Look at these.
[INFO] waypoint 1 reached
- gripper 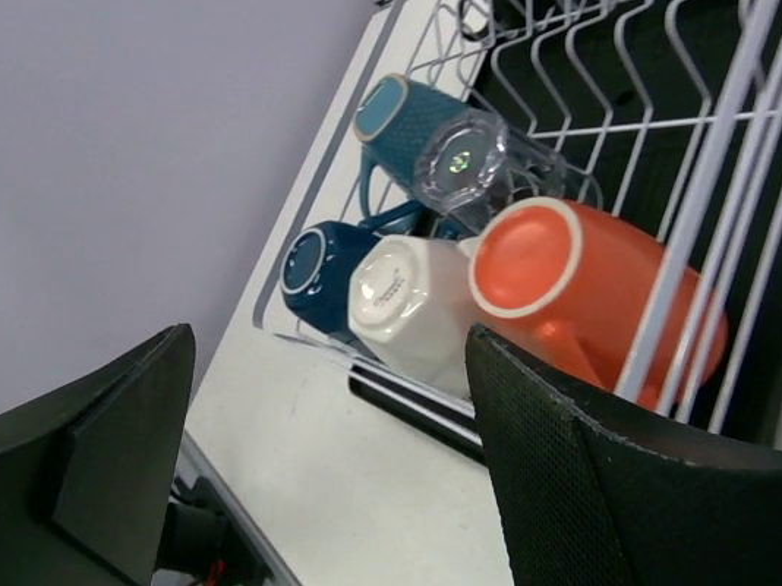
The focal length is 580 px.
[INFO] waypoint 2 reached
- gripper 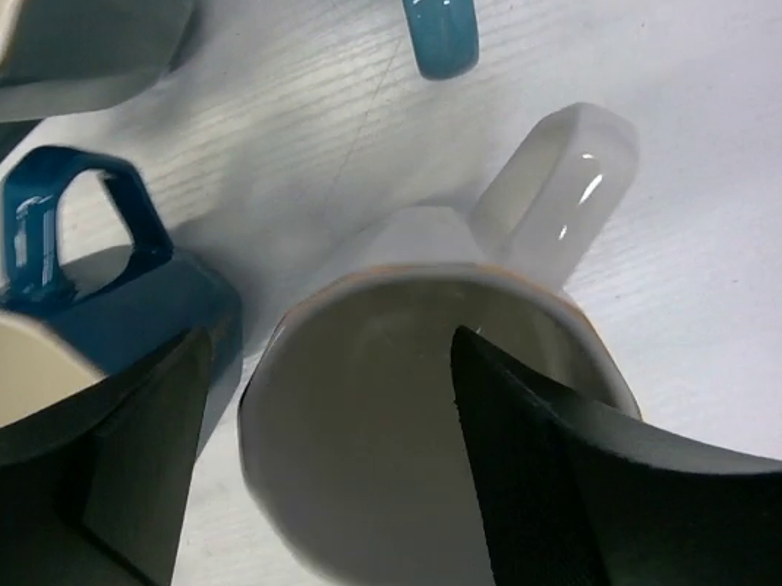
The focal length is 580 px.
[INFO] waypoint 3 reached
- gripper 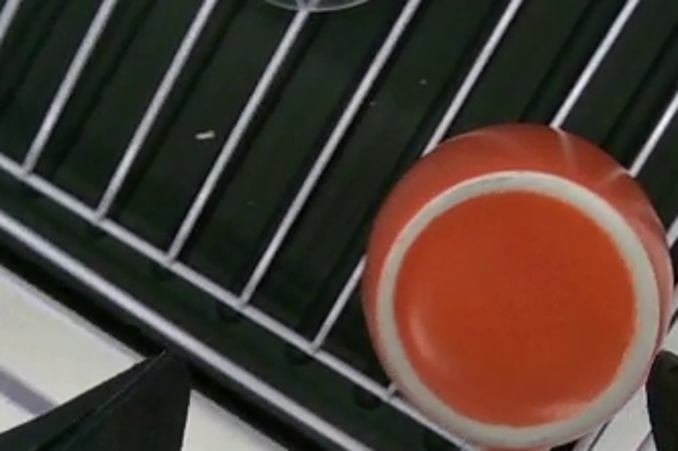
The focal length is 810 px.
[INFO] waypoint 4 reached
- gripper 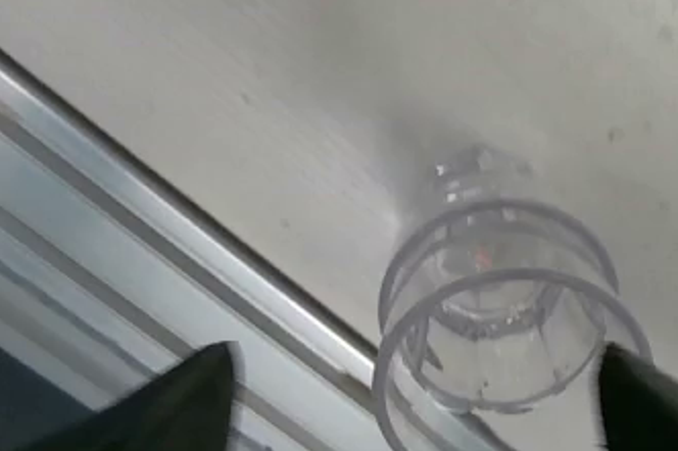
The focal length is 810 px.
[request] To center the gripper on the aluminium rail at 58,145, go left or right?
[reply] Left.
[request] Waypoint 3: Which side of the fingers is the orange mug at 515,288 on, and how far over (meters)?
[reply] Right: 0.021 meters.
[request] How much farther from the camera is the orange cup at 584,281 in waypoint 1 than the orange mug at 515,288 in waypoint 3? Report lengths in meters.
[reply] 0.057 meters.
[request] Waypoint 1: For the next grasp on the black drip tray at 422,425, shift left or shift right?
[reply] Right.
